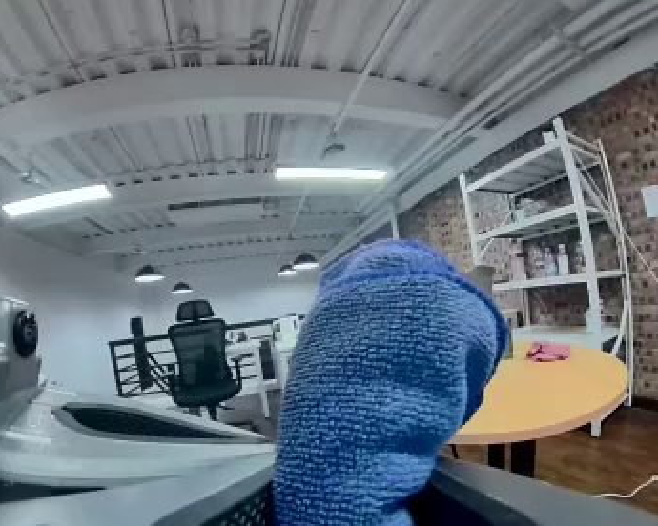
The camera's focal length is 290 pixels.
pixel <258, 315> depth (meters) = 5.5
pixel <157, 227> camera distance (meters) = 5.2
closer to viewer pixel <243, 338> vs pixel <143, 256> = pixel <243, 338>
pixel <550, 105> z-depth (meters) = 2.0
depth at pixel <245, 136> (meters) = 3.2
